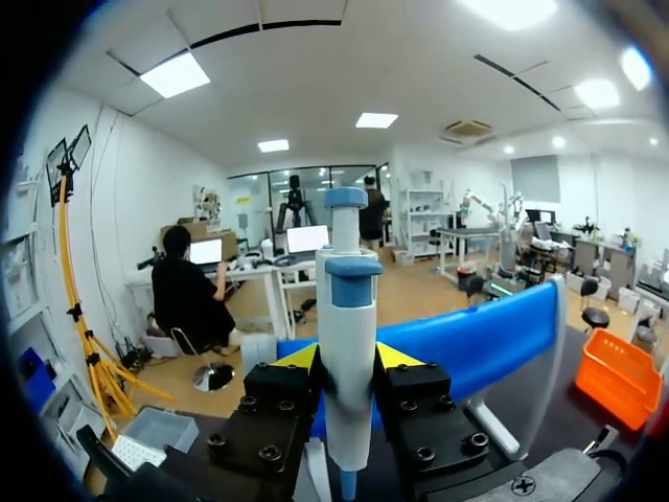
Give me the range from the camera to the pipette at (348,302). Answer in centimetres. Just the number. 8.6
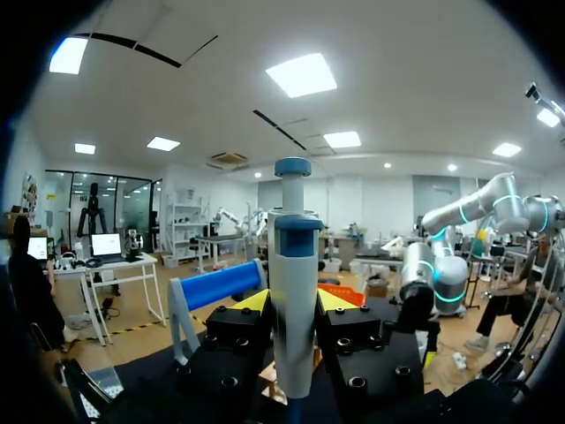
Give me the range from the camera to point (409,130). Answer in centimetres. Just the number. 239.6
